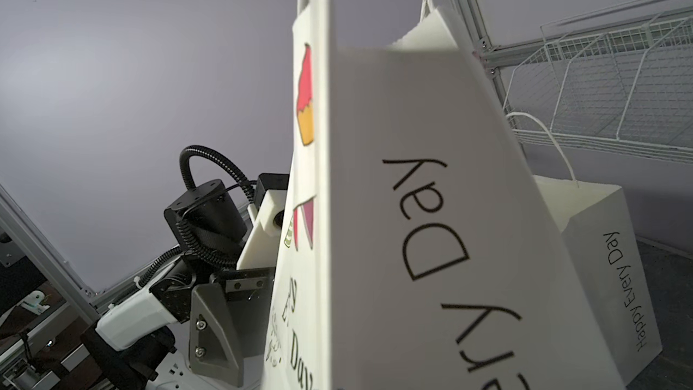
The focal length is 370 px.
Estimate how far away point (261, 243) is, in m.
0.291
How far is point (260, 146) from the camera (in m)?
0.798
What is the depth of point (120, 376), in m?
0.525
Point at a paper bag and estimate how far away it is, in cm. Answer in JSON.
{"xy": [587, 208], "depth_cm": 45.0}
